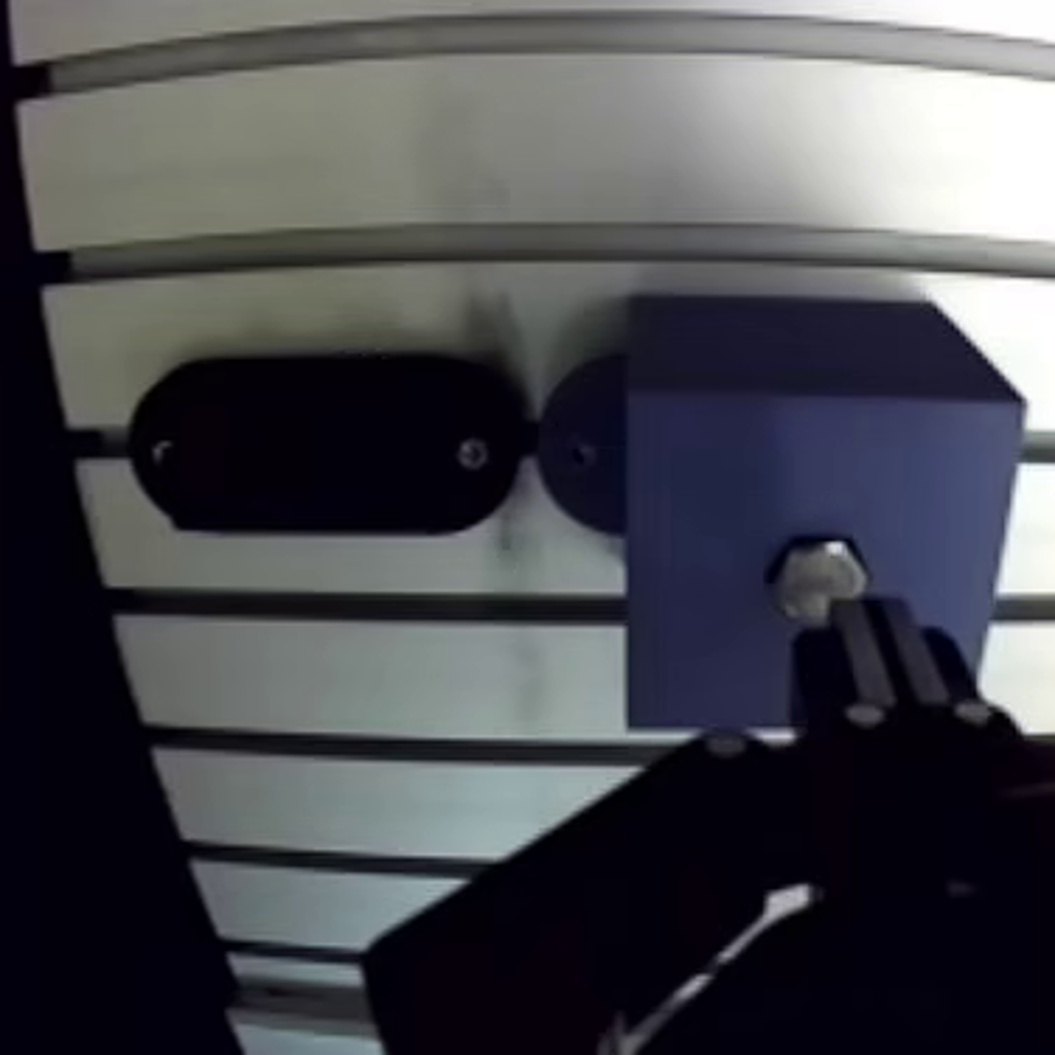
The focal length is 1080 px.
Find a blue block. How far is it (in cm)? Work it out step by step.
Position in the image: (826, 419)
Edges: (629, 513), (1005, 513)
Apparent size = 1005 − 629 = 376 px
Physical size ≈ 7.2 cm
Depth = focal length × physical size ÷ apparent size = 1080 × 7.2 ÷ 376 = 20.7 cm
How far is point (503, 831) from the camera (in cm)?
32.8
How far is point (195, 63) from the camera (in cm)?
22.5
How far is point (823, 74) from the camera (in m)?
0.228
